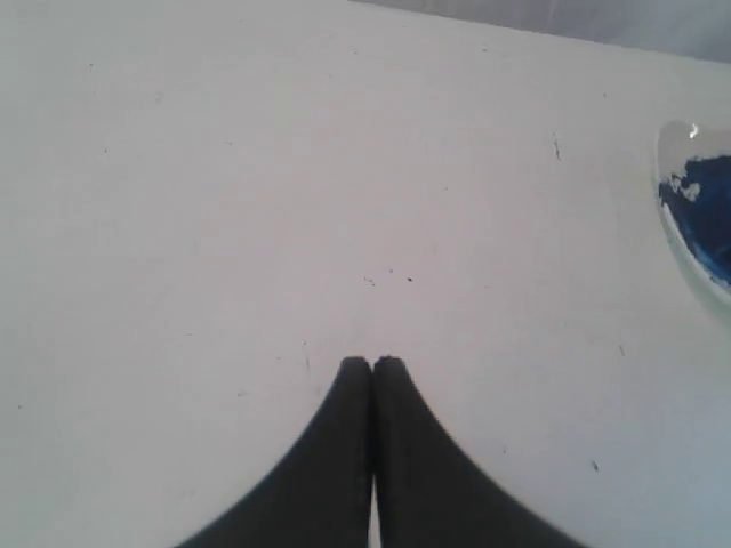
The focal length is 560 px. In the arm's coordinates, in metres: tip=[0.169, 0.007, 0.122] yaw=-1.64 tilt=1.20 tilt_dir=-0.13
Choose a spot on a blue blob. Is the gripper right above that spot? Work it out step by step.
Blue blob: pixel (701, 219)
Spot straight below the gripper: below the picture
Gap right in the picture ~ 0.244 m
Gap up in the picture ~ 0.229 m
Picture right, in the arm's axes = (cos(yaw), sin(yaw)) = (cos(-1.64), sin(-1.64)) = (-0.069, -0.998)
Picture up, in the arm's axes = (-sin(yaw), cos(yaw)) = (0.998, -0.069)
Move = gap right * picture right + gap up * picture up = 0.244 * (-0.069, -0.998) + 0.229 * (0.998, -0.069) = (0.212, -0.259) m
Target = tip + move = (0.169, 0.007) + (0.212, -0.259) = (0.381, -0.252) m
Distance to move = sqrt(0.212**2 + (-0.259)**2) = 0.335 m
Lined up (within 0.02 m)? 0.335 >= 0.02, so no
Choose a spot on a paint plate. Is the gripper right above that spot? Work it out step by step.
Paint plate: pixel (691, 154)
Spot straight below the gripper: below the picture
Gap right in the picture ~ 0.267 m
Gap up in the picture ~ 0.305 m
Picture right, in the arm's axes = (cos(yaw), sin(yaw)) = (cos(-1.64), sin(-1.64)) = (-0.069, -0.998)
Picture up, in the arm's axes = (-sin(yaw), cos(yaw)) = (0.998, -0.069)
Move = gap right * picture right + gap up * picture up = 0.267 * (-0.069, -0.998) + 0.305 * (0.998, -0.069) = (0.286, -0.288) m
Target = tip + move = (0.169, 0.007) + (0.286, -0.288) = (0.455, -0.281) m
Distance to move = sqrt(0.286**2 + (-0.288)**2) = 0.406 m
Lined up (within 0.02 m)? 0.406 >= 0.02, so no
